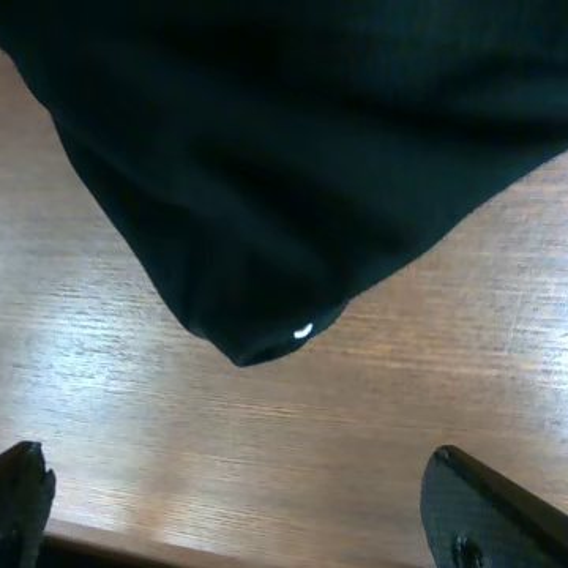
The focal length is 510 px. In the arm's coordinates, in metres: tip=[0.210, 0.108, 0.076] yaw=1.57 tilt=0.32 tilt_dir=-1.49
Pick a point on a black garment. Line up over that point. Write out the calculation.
Black garment: at (294, 131)
Spot straight below the gripper: (302, 318)
Offset right in the image ≈ -0.008 m
Offset up in the image ≈ 0.049 m
Image right, in the arm's axes = (cos(yaw), sin(yaw)) = (cos(1.57), sin(1.57)) = (0.001, 1.000)
Image up, in the arm's axes = (-sin(yaw), cos(yaw)) = (-1.000, 0.001)
Move = offset right · image right + offset up · image up = -0.008 · (0.001, 1.000) + 0.049 · (-1.000, 0.001) = (-0.049, -0.008) m
Goal = tip + move = (0.210, 0.108) + (-0.049, -0.008) = (0.161, 0.100) m
Distance to move = √((-0.049)² + (-0.008)²) = 0.050 m
Lined up already (within 0.02 m)? 0.050 ≥ 0.02, so no
